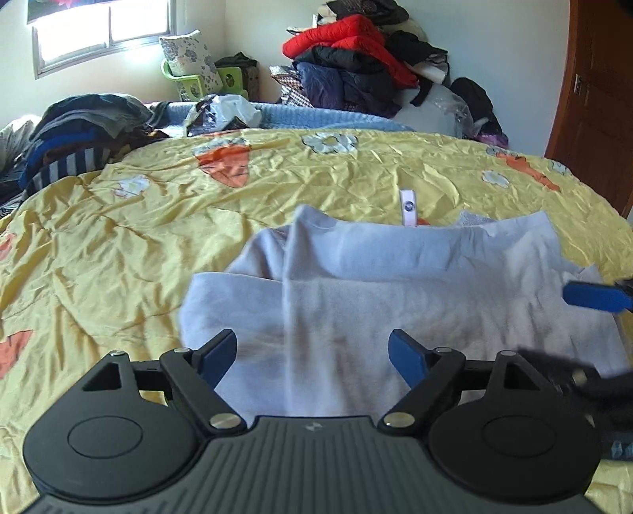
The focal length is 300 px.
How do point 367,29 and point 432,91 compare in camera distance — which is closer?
point 367,29

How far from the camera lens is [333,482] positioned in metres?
0.04

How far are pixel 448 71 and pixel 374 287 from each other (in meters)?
1.94

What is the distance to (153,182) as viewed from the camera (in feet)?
1.19

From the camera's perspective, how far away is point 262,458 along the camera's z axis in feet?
0.16

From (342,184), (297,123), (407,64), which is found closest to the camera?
(342,184)

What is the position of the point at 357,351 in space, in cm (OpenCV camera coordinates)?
(2.7, 5.3, 17.0)

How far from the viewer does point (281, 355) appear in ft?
0.54

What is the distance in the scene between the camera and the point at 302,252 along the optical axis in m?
0.24

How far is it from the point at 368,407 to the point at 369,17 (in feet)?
5.32

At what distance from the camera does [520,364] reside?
0.246ft

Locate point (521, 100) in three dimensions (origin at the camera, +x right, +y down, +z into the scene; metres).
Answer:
(1.332, -1.042, 1.332)

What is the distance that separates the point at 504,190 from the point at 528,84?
1698mm

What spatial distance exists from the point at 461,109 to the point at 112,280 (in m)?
1.63

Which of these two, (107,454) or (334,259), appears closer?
(107,454)

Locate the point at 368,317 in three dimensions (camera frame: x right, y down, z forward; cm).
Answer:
(3.7, 3.6, 19.4)

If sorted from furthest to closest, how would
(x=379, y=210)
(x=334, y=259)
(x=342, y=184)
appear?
(x=342, y=184), (x=379, y=210), (x=334, y=259)

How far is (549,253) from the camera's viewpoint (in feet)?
0.79

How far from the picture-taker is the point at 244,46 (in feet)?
6.50

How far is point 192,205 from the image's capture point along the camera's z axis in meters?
0.31

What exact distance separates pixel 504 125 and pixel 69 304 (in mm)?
2175

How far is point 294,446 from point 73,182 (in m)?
0.53

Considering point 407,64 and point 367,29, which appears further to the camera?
point 407,64
